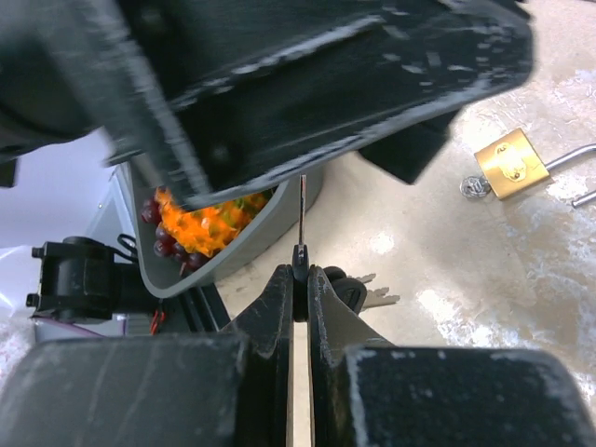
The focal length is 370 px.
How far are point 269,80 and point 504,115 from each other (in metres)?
0.223

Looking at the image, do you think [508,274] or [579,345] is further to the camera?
[508,274]

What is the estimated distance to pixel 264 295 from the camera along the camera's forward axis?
107mm

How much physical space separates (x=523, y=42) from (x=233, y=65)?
0.062 metres

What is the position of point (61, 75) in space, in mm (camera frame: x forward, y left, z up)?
(97, 65, 41)

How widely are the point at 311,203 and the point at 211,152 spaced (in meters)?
0.253

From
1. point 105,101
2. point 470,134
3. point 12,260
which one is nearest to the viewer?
point 105,101

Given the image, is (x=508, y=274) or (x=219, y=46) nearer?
(x=219, y=46)

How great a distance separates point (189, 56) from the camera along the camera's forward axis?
3.01 inches

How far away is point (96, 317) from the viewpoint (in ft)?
1.274

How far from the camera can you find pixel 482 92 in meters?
0.081

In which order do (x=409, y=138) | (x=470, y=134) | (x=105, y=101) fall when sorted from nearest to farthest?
1. (x=105, y=101)
2. (x=409, y=138)
3. (x=470, y=134)

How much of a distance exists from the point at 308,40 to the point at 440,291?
21.9 cm

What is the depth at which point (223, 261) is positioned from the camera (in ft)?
1.054

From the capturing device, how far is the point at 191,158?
7.7 cm

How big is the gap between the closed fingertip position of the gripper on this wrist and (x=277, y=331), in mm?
68

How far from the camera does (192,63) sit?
0.253 ft

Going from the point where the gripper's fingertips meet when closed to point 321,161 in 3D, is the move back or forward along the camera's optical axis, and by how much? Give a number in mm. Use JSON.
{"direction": "back", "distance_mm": 66}

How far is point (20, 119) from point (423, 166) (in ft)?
0.382

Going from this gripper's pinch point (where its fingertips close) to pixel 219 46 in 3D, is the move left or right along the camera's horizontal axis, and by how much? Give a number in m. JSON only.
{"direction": "left", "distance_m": 0.017}

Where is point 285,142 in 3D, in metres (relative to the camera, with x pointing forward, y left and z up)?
(0.089, 0.005, 0.021)

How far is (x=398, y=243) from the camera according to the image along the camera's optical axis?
28.3 centimetres

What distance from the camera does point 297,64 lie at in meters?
0.080

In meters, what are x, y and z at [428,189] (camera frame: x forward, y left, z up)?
(0.273, -0.092, 0.030)

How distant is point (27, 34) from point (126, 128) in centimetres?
4.3

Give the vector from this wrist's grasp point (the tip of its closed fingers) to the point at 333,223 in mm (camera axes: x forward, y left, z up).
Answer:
(176, -27, 23)

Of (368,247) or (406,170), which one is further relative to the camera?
(368,247)
